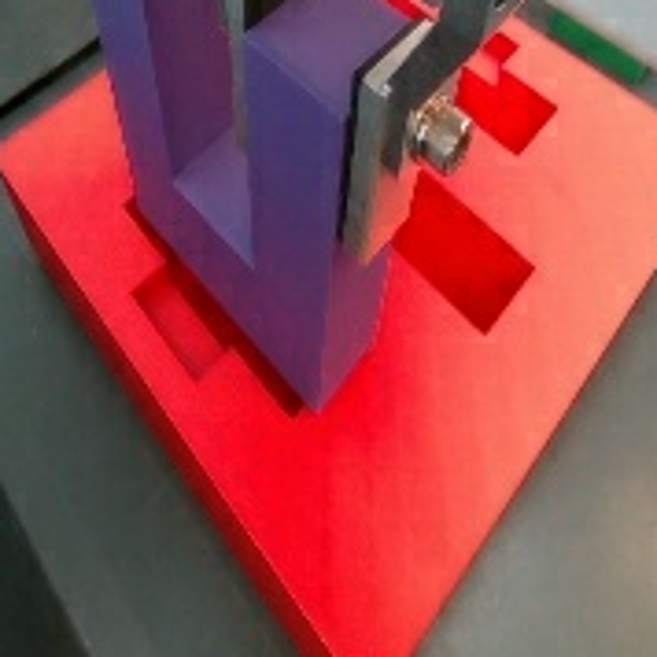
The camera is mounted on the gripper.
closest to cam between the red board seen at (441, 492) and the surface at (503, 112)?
The red board seen at (441, 492).
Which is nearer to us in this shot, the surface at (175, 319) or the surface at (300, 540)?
The surface at (300, 540).
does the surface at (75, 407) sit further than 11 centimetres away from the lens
Yes.
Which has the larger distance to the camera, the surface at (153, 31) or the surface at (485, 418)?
The surface at (485, 418).
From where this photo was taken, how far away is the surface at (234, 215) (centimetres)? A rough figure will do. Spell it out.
Nineteen centimetres.
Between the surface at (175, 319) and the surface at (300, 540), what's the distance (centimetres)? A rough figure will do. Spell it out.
Nine centimetres.
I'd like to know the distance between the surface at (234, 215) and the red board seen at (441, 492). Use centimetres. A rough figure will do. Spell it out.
Ten centimetres.
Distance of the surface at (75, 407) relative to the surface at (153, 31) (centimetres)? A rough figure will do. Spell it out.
Fifteen centimetres.
